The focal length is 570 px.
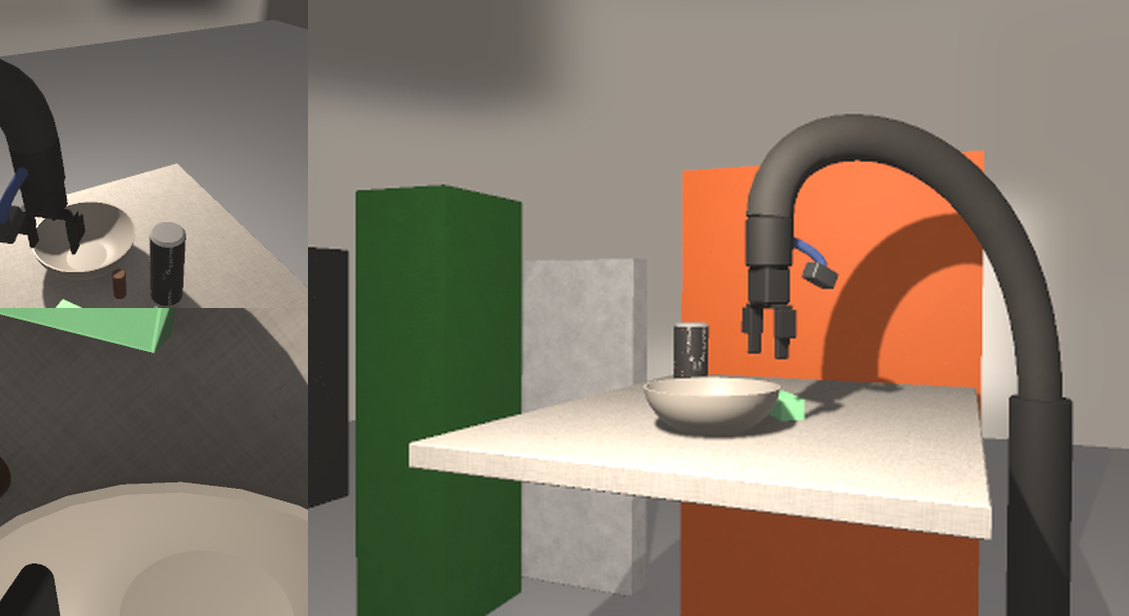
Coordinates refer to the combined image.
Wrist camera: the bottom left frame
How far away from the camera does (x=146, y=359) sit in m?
0.20

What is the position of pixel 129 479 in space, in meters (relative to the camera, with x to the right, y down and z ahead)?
(-0.006, 0.005, 0.156)

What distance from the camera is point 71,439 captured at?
0.21 m

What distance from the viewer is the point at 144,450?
210mm

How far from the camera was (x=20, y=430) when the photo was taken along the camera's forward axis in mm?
217

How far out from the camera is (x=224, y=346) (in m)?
0.19

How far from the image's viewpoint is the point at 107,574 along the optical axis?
22.7 centimetres

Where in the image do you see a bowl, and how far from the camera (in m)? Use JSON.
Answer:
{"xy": [186, 605], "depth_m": 0.228}

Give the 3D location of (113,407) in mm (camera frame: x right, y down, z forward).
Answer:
(-14, -19, 206)

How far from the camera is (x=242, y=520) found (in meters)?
0.20

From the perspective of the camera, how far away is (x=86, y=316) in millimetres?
164
